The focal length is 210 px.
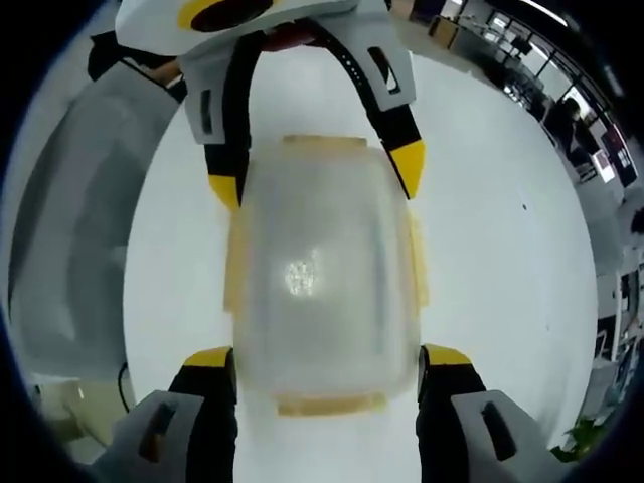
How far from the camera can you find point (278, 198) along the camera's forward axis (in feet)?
0.53

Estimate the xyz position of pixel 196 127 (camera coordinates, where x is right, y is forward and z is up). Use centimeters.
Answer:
(-7.5, 9.5, 7.0)

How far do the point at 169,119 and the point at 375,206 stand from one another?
14.27 inches

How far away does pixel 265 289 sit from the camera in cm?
14.5

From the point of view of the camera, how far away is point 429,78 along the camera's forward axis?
327mm

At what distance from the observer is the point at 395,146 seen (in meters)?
0.11

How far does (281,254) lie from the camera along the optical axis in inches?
6.04

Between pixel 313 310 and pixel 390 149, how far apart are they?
4.53 inches

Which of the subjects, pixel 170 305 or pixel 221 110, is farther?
pixel 170 305

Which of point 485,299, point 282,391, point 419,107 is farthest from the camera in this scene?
point 419,107

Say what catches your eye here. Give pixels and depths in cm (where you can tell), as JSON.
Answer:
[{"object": "container", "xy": [322, 282], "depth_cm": 15.0}, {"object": "latches", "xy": [233, 272]}]

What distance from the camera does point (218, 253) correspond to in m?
0.18

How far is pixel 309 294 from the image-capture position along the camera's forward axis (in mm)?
147

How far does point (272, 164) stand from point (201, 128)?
78mm

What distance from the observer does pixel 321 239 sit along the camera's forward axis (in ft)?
0.52

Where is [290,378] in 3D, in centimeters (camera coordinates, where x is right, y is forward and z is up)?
(-2.4, 12.8, -9.3)

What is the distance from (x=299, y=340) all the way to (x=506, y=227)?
12.11 inches

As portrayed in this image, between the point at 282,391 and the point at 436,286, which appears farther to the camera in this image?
the point at 436,286
